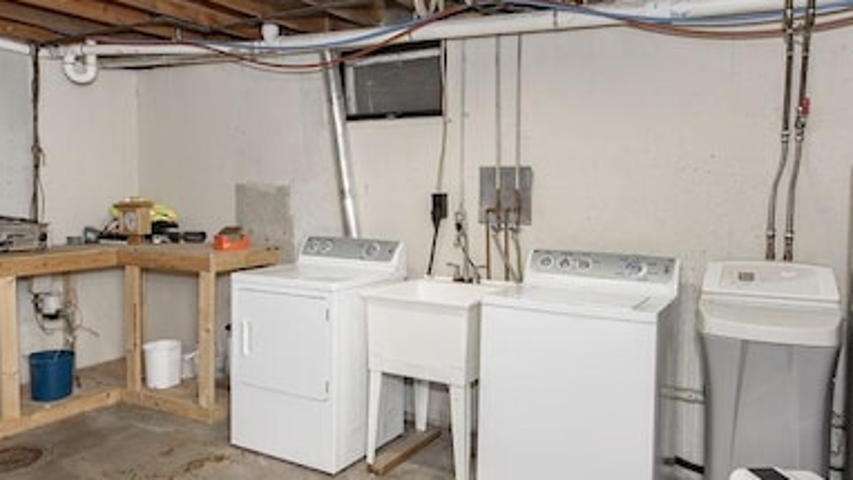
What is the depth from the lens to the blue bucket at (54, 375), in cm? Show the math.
Opposite edges: (51, 349), (51, 402)
Physical size across the line of sight ≈ 29.9 cm
Size in the image = 402 - 349 = 53 px
Focal length ≈ 650 px
Distance = focal length * physical size / size in the image = 650 * 29.9 / 53 = 366.7 cm
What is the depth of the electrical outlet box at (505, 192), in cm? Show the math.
Opposite edges: (505, 165), (505, 225)
Physical size across the line of sight ≈ 30.6 cm
Size in the image = 225 - 165 = 60 px
Distance = focal length * physical size / size in the image = 650 * 30.6 / 60 = 331.5 cm
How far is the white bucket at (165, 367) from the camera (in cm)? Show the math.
Opposite edges: (163, 338), (163, 390)
Physical size across the line of sight ≈ 30.7 cm
Size in the image = 390 - 338 = 52 px
Distance = focal length * physical size / size in the image = 650 * 30.7 / 52 = 383.8 cm
